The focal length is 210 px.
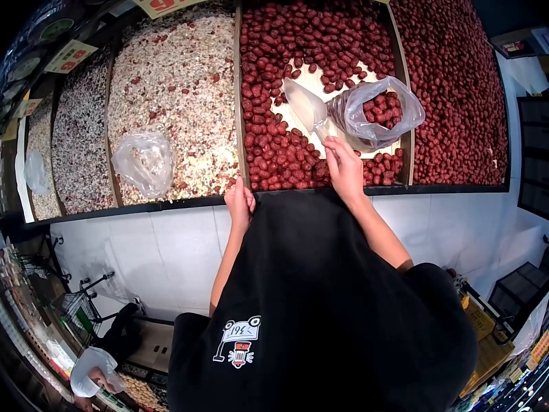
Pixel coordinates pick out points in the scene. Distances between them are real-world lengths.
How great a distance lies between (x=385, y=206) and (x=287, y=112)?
121.0 cm

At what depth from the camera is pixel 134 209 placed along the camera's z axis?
0.642 m

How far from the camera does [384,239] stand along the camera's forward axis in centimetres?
41.4

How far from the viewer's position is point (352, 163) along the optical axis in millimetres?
403

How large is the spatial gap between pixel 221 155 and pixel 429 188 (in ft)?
2.261

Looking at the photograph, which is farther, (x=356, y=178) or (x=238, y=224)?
(x=238, y=224)

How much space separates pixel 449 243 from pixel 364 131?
6.286 ft

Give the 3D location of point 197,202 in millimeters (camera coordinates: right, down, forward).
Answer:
(-240, -13, 625)

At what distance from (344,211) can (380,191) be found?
21.7 cm

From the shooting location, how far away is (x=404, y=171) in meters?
0.585

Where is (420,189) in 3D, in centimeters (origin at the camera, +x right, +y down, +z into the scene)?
(48.3, -6.0, 57.7)

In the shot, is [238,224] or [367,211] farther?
[238,224]

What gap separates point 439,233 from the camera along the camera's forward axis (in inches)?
59.09

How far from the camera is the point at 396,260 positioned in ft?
1.313

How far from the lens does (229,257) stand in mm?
496

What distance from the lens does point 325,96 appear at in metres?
0.560

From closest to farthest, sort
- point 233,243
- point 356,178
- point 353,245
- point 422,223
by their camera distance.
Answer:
point 353,245, point 356,178, point 233,243, point 422,223

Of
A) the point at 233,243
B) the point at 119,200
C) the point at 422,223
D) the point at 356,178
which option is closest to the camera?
the point at 356,178

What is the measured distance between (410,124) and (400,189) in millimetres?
247

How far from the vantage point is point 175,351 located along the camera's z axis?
0.252 metres

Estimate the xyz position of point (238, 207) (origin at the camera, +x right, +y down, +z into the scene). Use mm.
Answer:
(-90, 3, 523)

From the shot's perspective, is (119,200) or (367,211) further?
(119,200)

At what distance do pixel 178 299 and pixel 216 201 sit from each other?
4.989ft
